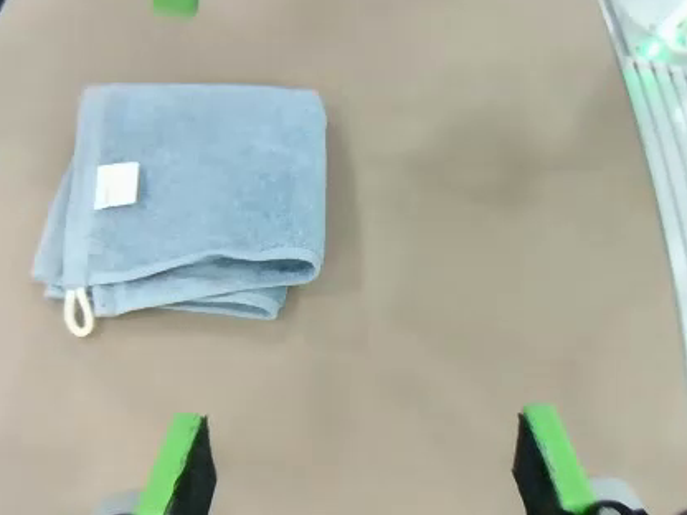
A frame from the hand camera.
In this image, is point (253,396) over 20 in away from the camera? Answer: no
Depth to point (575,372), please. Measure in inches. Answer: 15.4
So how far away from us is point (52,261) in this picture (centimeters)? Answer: 38.4
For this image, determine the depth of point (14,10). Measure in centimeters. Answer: 48.1
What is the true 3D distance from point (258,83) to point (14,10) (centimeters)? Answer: 26.7
